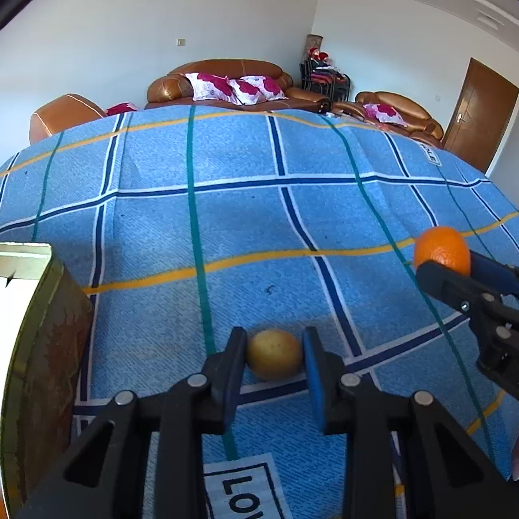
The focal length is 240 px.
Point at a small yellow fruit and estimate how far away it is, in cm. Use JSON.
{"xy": [275, 354], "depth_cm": 10.5}
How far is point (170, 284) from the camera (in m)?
0.139
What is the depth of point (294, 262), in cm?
16.1
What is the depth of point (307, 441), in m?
0.095
